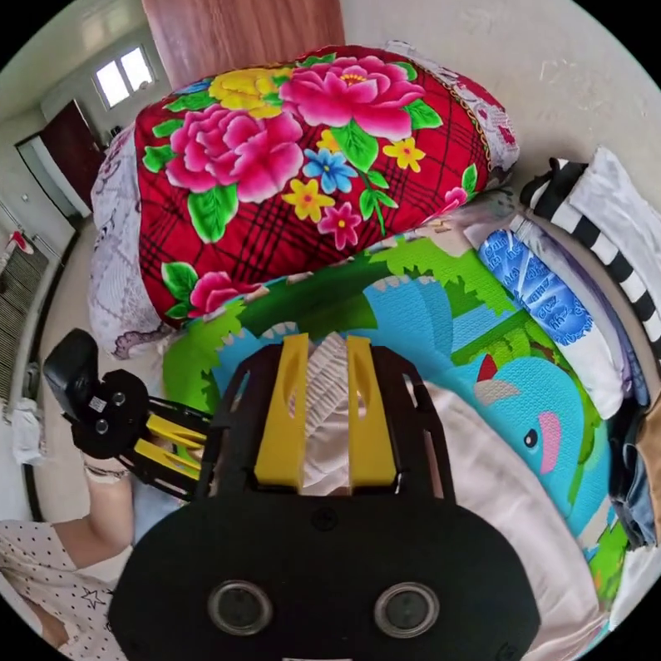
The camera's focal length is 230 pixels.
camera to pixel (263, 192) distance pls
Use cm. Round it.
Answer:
34 cm
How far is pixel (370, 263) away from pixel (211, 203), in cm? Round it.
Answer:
30 cm
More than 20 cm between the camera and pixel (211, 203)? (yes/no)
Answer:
yes
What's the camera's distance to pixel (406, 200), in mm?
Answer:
394 mm
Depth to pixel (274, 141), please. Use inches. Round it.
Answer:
13 in
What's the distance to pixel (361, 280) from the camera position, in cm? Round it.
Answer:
42 cm
